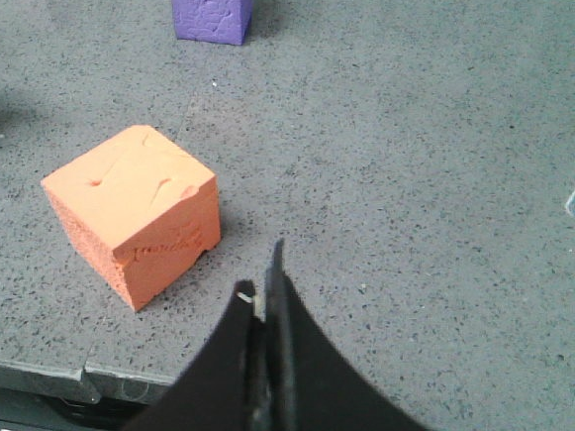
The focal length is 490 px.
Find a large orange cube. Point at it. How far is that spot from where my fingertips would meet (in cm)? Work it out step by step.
Where the fingertips would meet: pixel (267, 316), depth ≈ 11.7 cm
Large orange cube: pixel (136, 201), depth ≈ 23.3 cm
Forward = object depth - fingertip depth = 23.3 - 11.7 = 11.6 cm
Right of the fingertips ≈ -6.0 cm
Down from the fingertips ≈ -2.3 cm
Distance = sqrt(forward^2 + right^2 + down^2) = sqrt(11.6^2 + (-6.0)^2 + (-2.3)^2) = 13.3 cm
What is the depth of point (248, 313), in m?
0.095
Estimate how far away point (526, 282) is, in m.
0.274
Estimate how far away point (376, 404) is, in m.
0.066
